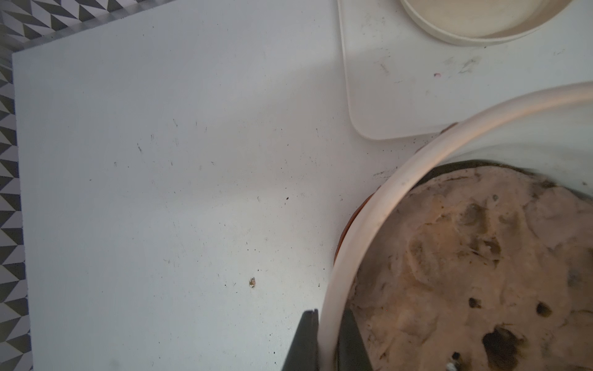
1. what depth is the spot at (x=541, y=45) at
21.5 cm
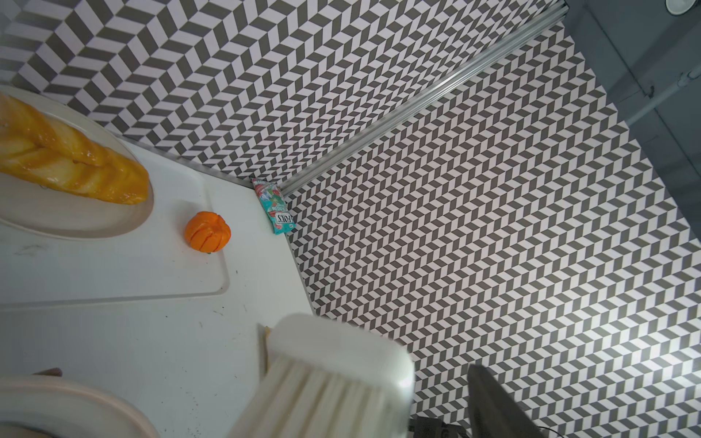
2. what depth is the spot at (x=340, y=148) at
78.3 cm
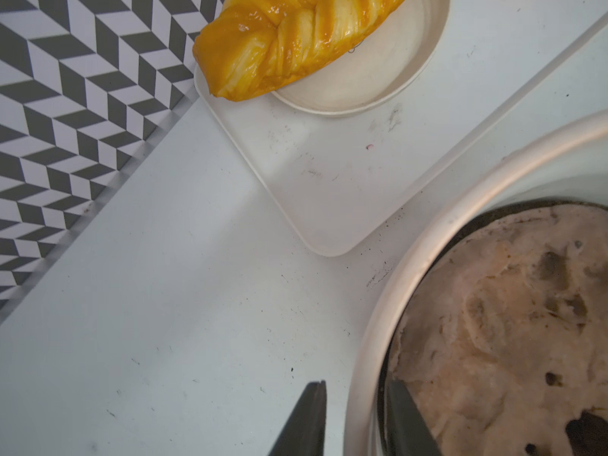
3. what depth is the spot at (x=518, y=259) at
10.0 cm
